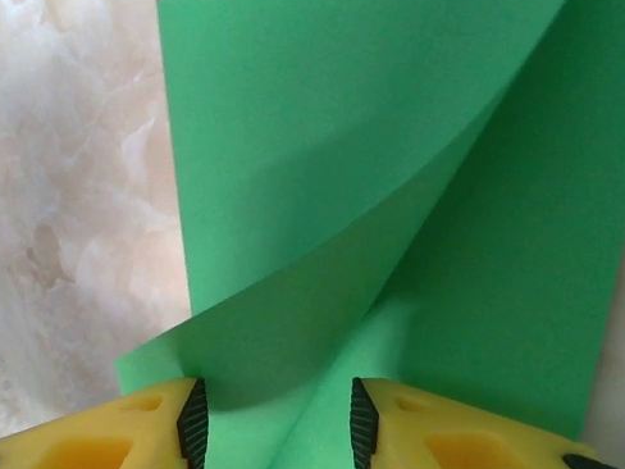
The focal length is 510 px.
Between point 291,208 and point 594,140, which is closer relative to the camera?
point 594,140

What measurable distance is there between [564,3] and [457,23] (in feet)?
0.045

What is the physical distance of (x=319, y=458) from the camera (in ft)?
0.392

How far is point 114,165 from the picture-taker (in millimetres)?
150

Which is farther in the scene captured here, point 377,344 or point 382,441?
point 377,344

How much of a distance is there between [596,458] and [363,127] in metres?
0.058

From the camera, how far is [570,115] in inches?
2.71

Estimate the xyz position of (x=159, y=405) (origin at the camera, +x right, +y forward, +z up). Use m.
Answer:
(-0.024, 0.078, -0.027)

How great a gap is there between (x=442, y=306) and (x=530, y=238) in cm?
1.9

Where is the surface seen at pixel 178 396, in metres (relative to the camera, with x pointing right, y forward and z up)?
(-0.022, 0.081, -0.026)

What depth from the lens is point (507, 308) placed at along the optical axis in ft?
0.267

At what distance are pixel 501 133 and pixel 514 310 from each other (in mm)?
27

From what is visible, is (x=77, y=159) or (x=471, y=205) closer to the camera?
(x=471, y=205)

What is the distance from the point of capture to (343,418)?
0.363 ft

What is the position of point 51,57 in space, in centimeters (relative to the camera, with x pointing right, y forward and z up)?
(-8.6, 15.7, 5.8)

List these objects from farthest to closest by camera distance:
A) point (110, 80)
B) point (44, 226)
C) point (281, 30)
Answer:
point (44, 226) > point (110, 80) > point (281, 30)

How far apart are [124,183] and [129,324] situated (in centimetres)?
5.3

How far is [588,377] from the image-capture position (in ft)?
0.256

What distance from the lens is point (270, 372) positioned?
0.311 feet

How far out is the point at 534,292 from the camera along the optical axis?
0.257ft

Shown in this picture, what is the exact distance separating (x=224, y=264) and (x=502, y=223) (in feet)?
0.233

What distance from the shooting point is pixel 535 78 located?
0.070 metres

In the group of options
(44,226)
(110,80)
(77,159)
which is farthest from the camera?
(44,226)
